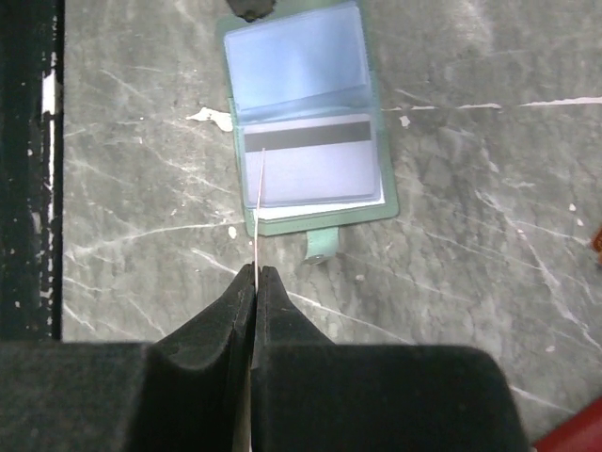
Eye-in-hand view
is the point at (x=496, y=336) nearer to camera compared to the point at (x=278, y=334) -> No.
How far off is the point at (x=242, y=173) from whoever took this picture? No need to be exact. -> Approximately 11 inches.
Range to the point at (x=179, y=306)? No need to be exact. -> Approximately 12 inches.
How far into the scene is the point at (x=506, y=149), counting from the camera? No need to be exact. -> Approximately 11 inches.
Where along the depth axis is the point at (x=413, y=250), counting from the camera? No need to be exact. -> Approximately 11 inches.
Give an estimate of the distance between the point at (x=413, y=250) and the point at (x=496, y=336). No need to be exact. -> Approximately 3 inches.
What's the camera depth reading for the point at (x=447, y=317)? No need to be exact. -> Approximately 11 inches.
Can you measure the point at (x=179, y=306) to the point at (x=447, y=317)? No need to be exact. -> Approximately 7 inches.
